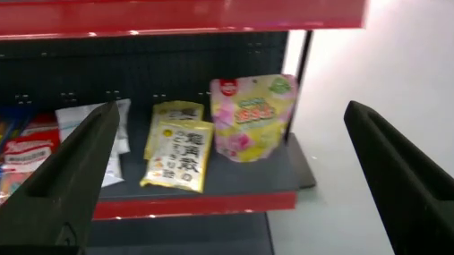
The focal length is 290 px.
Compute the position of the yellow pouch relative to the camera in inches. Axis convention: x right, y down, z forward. (-2.4, 3.2, 26.1)
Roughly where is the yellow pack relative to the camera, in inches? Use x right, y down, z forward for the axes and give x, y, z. (3.5, -1.8, 23.2)
